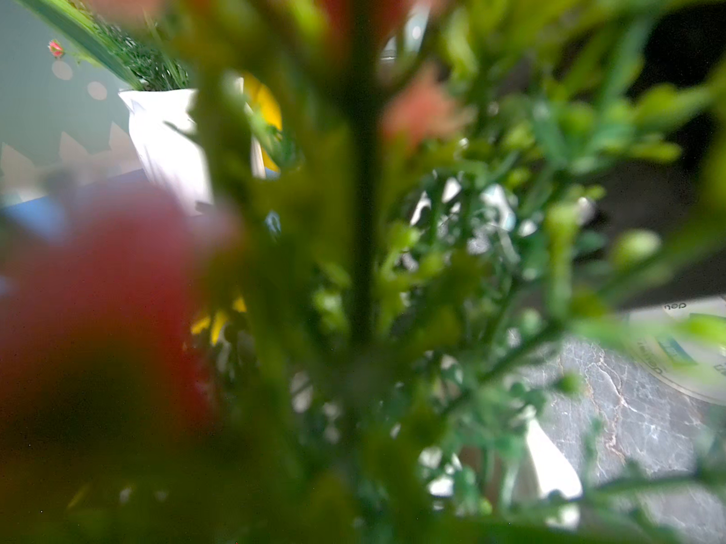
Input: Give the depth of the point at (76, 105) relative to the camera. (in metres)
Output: 0.377 m.
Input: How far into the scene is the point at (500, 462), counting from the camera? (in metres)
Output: 0.073 m.
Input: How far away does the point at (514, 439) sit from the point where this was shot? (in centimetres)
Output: 7.6 cm.
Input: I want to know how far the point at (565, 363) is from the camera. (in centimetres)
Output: 30.4 cm.
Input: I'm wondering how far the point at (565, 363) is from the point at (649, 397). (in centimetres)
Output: 6.2 cm.
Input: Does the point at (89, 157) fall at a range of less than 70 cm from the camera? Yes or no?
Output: Yes.
